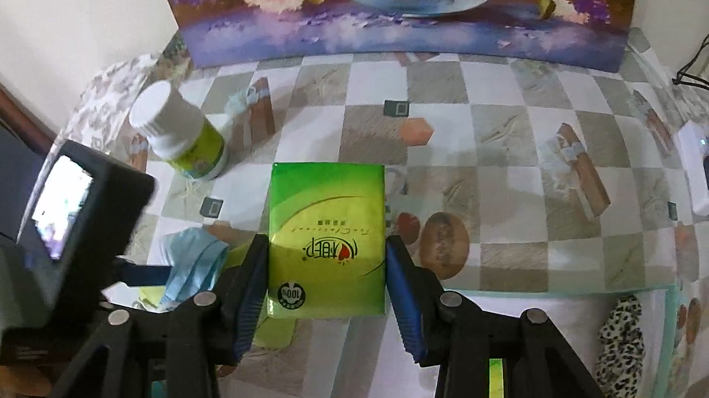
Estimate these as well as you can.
With x increasing rightward in the image, would sorting the list [the white-capped bottle @ (182, 131), the green tissue pack] by descending x leave it unchanged?
no
From the camera's view, is the claim 'the green tissue pack is not right of the white-capped bottle @ (182, 131)' mistaken?
yes
If you index the photo as a matrix with rows counted from the top, does the white-capped bottle @ (182, 131) sit in a later row than the green tissue pack?
no
